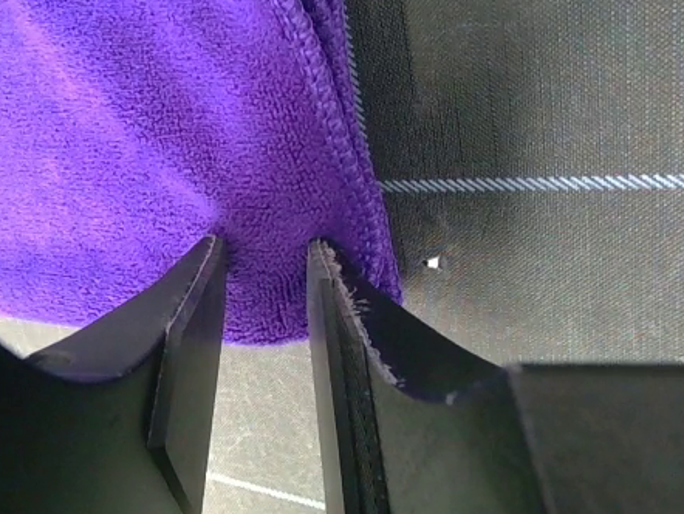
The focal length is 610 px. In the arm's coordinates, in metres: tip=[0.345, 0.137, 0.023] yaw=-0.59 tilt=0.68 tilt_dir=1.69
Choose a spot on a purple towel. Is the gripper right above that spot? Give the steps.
Purple towel: pixel (62, 42)
Spot straight below the gripper: (264, 253)
Error right in the picture ≈ -0.055 m
Error up in the picture ≈ 0.048 m
Picture right, in the arm's axes = (cos(yaw), sin(yaw)) = (cos(-0.59), sin(-0.59)) = (0.831, -0.556)
Picture up, in the arm's axes = (-sin(yaw), cos(yaw)) = (0.556, 0.831)
Move = error right * picture right + error up * picture up = -0.055 * (0.831, -0.556) + 0.048 * (0.556, 0.831) = (-0.019, 0.070) m
Goal = tip + move = (0.345, 0.137) + (-0.019, 0.070) = (0.326, 0.207) m
Length of the move = sqrt((-0.019)^2 + 0.070^2) = 0.073 m
Lined up (within 0.02 m)? 0.073 >= 0.02, so no
